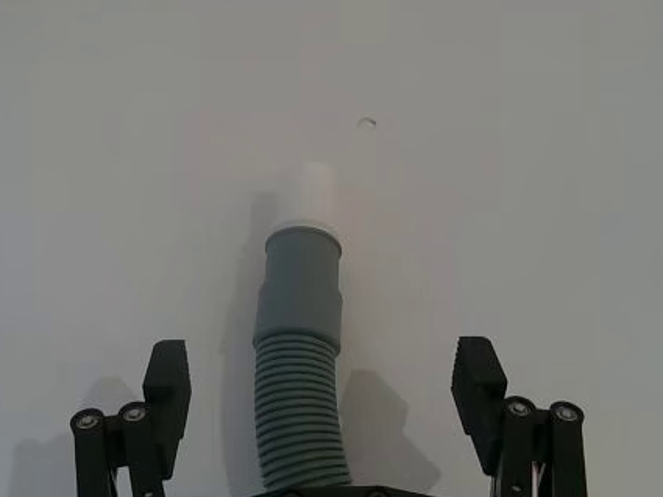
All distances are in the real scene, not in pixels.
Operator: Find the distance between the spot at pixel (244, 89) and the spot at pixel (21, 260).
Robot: ~11.8 centimetres
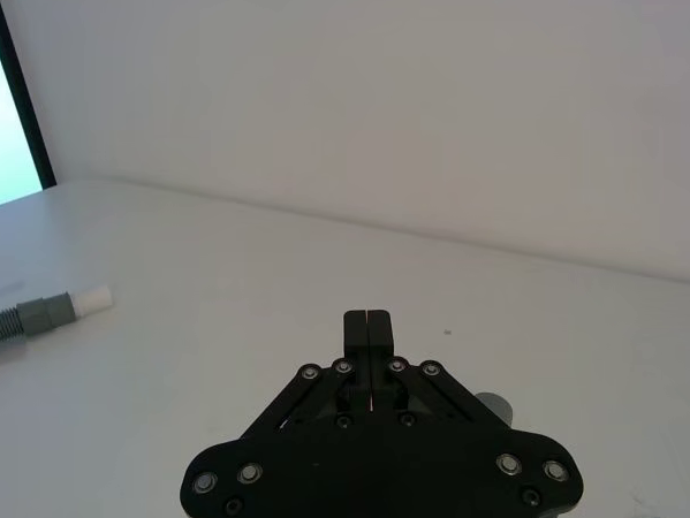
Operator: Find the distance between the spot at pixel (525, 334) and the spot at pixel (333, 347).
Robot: ~16.4 centimetres
